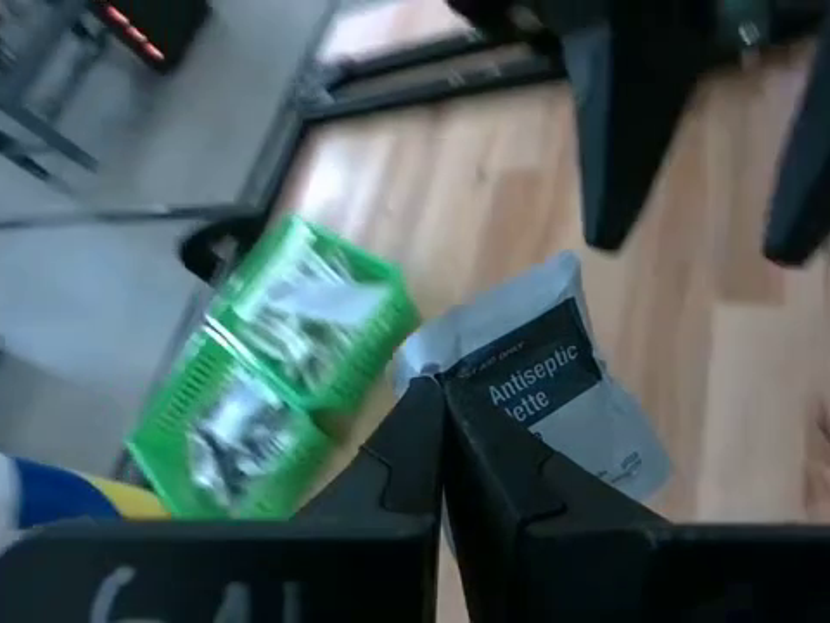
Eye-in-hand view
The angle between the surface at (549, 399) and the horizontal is 52°.
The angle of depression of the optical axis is 50°.
